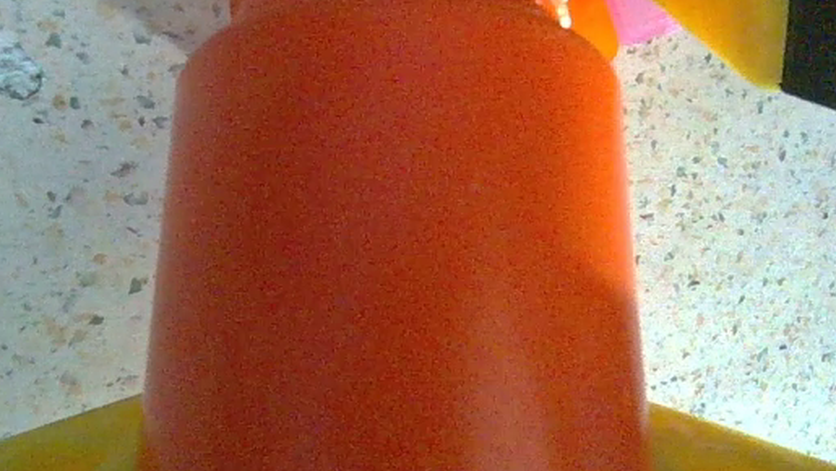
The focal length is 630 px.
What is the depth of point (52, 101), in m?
0.105
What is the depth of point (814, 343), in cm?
18.8
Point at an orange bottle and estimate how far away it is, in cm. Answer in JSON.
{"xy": [396, 285], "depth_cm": 4.9}
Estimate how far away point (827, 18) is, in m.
0.085
